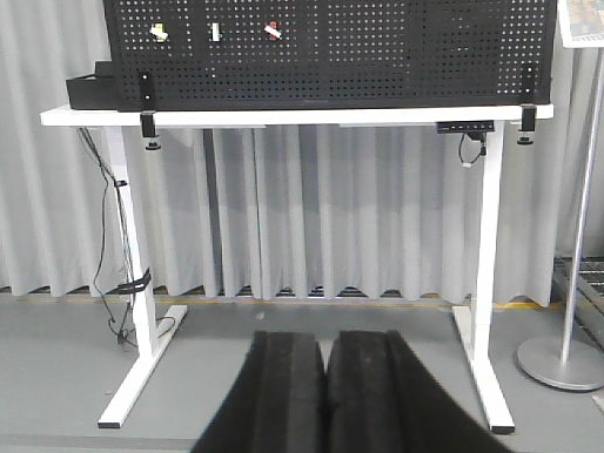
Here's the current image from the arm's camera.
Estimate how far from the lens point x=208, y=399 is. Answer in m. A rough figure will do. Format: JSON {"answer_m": 1.7}
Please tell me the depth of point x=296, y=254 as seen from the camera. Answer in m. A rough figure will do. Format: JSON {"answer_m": 2.2}
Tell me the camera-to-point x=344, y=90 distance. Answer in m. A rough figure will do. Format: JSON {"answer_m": 1.3}
